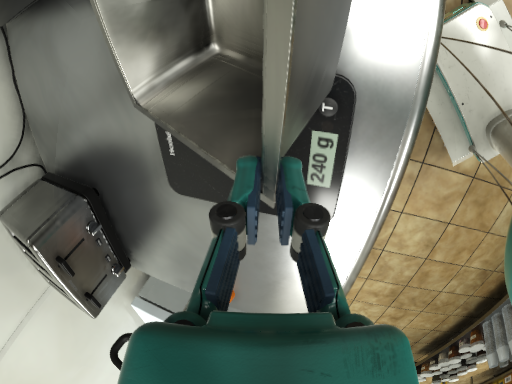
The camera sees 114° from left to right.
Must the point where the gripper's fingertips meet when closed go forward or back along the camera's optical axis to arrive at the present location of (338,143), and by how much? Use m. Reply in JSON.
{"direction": "forward", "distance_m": 0.090}

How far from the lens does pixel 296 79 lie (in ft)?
0.340

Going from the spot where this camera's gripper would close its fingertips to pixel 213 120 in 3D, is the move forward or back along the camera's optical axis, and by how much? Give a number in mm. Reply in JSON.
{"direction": "forward", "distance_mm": 44}

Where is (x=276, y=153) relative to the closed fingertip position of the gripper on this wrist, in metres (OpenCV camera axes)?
(0.002, -0.016, -0.024)

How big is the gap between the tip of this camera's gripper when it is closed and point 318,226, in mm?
46

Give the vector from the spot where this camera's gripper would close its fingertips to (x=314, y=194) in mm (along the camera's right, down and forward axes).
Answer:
(55, 4, 132)

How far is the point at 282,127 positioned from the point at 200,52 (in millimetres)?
165

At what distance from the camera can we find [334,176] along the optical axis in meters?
0.248

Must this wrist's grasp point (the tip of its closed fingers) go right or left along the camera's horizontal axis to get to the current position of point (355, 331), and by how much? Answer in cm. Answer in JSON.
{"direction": "right", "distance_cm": 1.7}

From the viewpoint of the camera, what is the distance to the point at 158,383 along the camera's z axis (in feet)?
0.131

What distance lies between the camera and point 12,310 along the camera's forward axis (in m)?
0.423

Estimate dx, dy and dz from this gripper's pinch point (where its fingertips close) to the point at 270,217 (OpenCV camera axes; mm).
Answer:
(12, 35, 198)

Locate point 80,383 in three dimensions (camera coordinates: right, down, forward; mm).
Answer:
(-709, 774, 657)

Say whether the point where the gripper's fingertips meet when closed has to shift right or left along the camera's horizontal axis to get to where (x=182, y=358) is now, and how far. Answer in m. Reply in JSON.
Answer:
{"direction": "left", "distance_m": 0.022}

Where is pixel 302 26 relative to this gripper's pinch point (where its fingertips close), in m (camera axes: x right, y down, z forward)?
(0.010, -0.060, -0.056)

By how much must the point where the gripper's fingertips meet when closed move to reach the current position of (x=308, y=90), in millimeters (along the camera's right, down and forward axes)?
(21, -52, -10)

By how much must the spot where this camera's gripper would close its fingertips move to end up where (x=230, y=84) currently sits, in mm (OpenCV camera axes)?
(-28, -86, 59)

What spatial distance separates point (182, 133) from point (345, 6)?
0.136 m

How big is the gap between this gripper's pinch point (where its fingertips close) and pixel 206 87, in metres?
0.114

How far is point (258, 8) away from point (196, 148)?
0.116 meters
